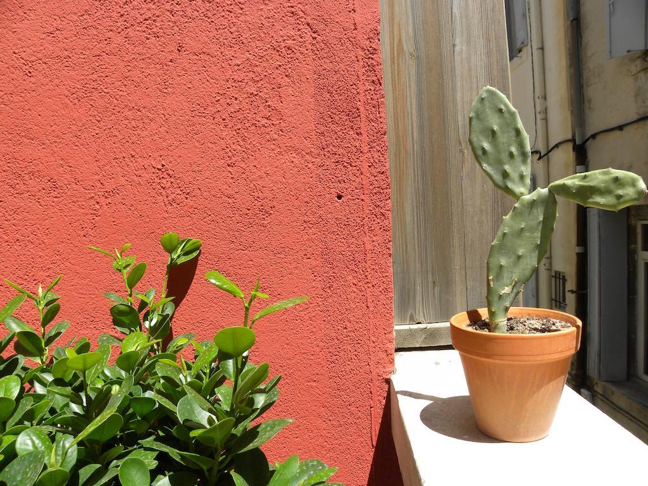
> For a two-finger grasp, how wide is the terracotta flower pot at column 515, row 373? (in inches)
6.0 in
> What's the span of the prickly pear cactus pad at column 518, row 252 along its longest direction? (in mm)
183 mm
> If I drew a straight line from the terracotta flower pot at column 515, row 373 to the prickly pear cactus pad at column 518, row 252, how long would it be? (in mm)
147 mm
